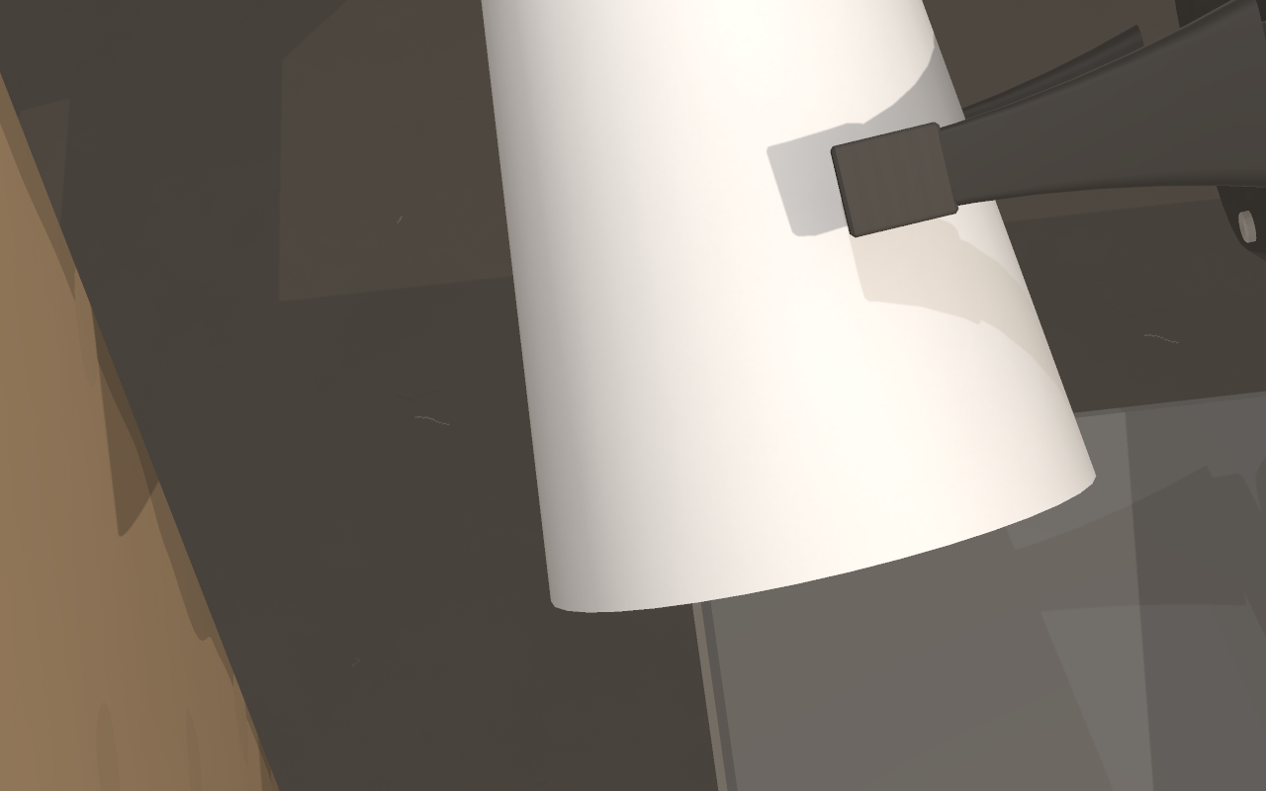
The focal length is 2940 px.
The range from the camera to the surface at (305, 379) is 1413 millimeters.
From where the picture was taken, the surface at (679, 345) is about 415 millimeters away.
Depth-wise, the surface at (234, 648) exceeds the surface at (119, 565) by 796 millimeters.
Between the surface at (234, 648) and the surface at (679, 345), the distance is 973 millimeters.
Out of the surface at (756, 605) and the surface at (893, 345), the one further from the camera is the surface at (756, 605).
